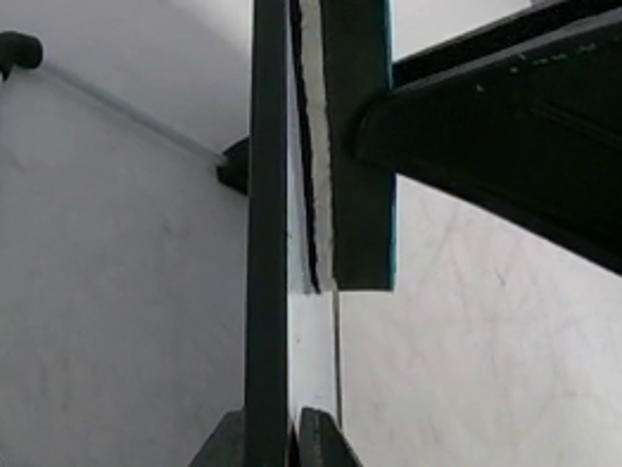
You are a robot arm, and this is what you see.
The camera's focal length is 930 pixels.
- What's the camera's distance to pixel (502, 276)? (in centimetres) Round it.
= 56
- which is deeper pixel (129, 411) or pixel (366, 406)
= pixel (366, 406)
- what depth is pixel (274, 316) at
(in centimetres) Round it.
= 12
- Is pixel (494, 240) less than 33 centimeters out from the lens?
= No.
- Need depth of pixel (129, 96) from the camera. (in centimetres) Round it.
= 37
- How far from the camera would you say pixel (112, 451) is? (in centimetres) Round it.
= 28
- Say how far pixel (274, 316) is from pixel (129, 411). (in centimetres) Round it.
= 19
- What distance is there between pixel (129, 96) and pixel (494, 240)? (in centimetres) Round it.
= 29
